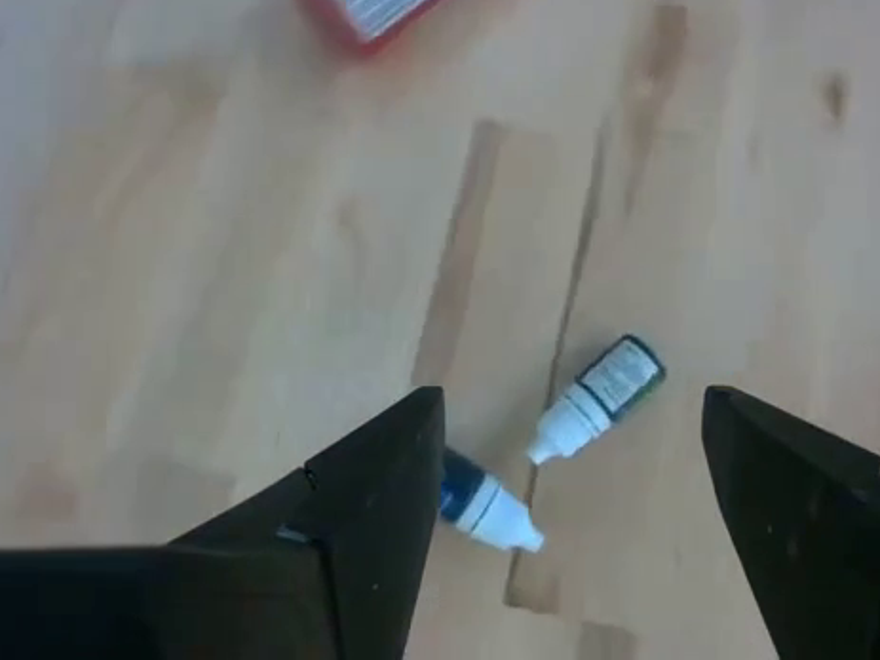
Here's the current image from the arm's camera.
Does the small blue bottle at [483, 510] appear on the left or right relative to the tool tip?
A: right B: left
B
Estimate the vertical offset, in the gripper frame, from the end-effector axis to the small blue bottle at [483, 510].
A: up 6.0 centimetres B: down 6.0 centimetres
B
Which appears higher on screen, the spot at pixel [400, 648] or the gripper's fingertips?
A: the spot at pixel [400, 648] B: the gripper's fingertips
B
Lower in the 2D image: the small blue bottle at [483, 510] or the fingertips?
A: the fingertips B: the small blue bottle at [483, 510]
B
